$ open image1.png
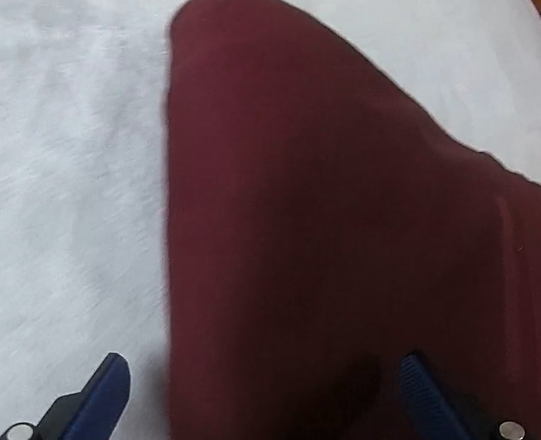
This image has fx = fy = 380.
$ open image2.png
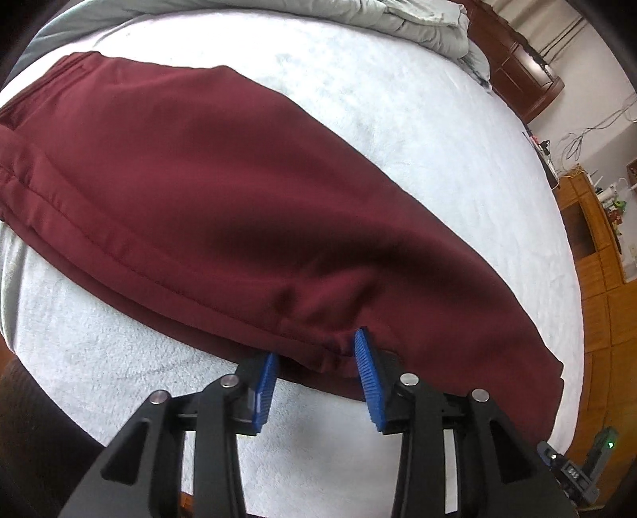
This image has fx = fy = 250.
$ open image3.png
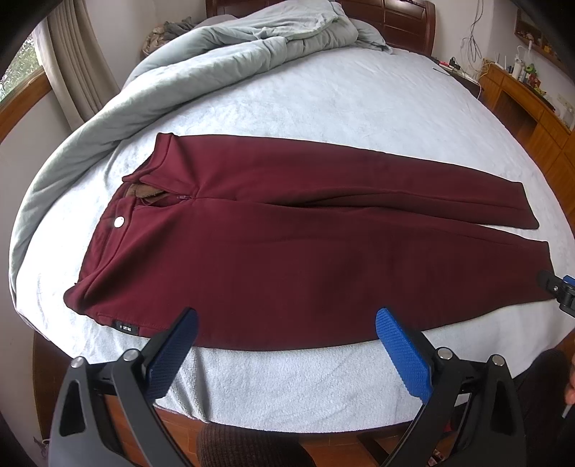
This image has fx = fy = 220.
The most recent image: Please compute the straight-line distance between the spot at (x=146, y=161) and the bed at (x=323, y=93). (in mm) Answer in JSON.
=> {"estimate_mm": 501}
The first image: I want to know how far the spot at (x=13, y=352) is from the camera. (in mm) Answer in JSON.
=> {"estimate_mm": 101}
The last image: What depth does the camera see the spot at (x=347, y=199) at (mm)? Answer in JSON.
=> {"estimate_mm": 290}
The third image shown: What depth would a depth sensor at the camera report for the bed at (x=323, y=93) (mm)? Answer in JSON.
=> {"estimate_mm": 529}
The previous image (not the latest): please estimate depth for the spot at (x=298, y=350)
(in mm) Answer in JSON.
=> {"estimate_mm": 116}
